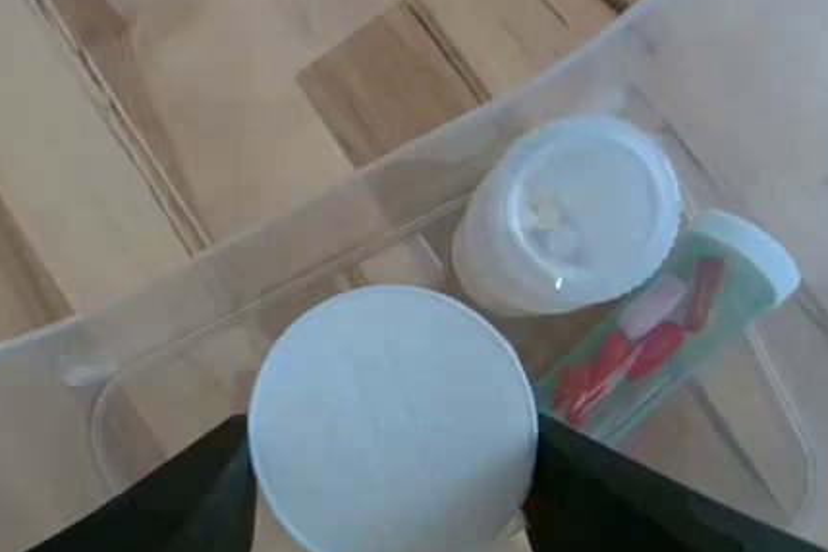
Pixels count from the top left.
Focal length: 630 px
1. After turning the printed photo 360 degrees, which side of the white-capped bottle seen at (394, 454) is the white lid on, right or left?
Right.
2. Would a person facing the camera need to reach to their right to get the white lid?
No.
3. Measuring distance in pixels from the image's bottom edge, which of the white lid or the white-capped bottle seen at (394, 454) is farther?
The white lid.
